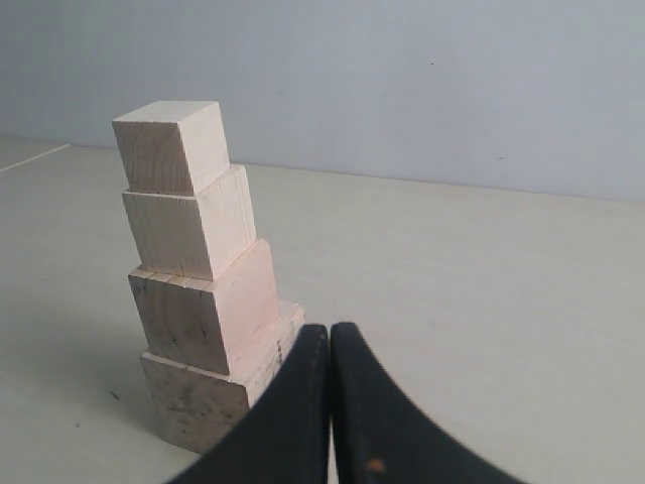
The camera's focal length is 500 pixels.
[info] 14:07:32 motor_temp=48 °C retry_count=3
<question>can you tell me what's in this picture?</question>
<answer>four pale blocks are stacked up on a light flat surface in front of a plain wall, with dark gripper fingers poking in at the bottom.</answer>
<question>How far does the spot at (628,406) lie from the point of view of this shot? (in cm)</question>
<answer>34.8</answer>
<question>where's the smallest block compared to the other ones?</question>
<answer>it's on top of the other blocks.</answer>
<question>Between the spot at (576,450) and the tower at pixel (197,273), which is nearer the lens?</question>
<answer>tower at pixel (197,273)</answer>
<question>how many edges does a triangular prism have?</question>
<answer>a triangular prism has nine edges.</answer>
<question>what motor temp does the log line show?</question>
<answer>the log line shows a motor temp of 48 °C.</answer>
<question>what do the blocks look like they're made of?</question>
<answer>they look like they're made of wood.</answer>
